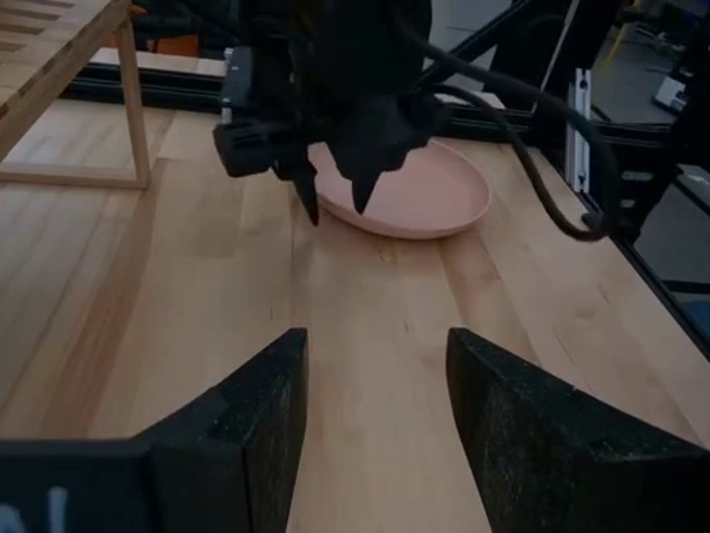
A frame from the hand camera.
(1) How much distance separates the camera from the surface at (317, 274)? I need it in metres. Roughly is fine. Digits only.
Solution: 0.39
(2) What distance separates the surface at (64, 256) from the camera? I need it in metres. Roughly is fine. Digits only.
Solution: 0.35
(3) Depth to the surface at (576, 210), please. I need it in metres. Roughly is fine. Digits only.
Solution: 0.54
